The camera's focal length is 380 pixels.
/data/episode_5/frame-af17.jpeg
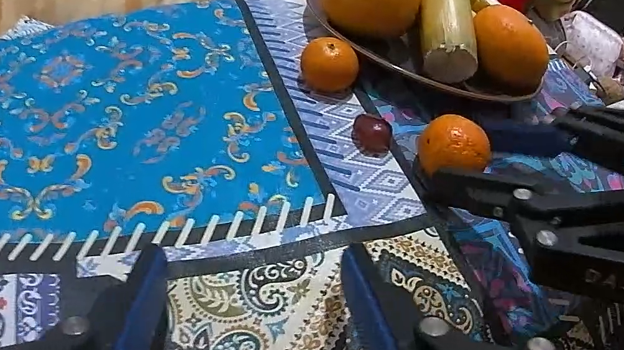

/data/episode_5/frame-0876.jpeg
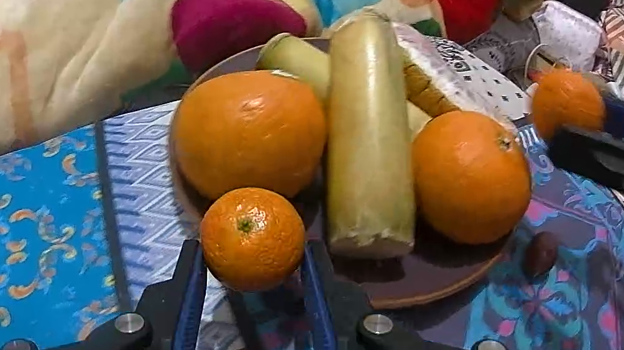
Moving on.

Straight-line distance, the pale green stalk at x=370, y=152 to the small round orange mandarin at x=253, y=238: 2.4 inches.
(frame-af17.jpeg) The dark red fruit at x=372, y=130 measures 0.8 inches across.
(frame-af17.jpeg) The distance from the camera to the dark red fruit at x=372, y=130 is 7.2 inches.
